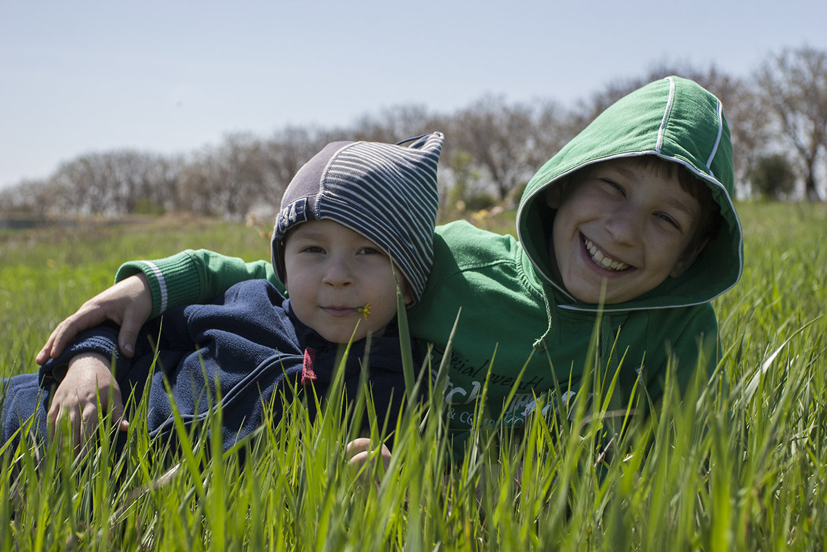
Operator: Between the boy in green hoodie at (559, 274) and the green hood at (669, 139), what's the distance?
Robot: roughly 19.9 centimeters
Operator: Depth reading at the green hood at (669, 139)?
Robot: roughly 86.7 centimeters
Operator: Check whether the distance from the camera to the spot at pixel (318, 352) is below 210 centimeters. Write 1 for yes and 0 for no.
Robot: 1
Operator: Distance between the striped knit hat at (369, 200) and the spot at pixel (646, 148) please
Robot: roughly 29.3 centimeters
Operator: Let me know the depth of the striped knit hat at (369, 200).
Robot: roughly 90.6 centimeters
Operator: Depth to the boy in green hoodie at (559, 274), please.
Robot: roughly 97.3 centimeters
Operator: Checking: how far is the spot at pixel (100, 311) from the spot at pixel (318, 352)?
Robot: roughly 24.8 centimeters
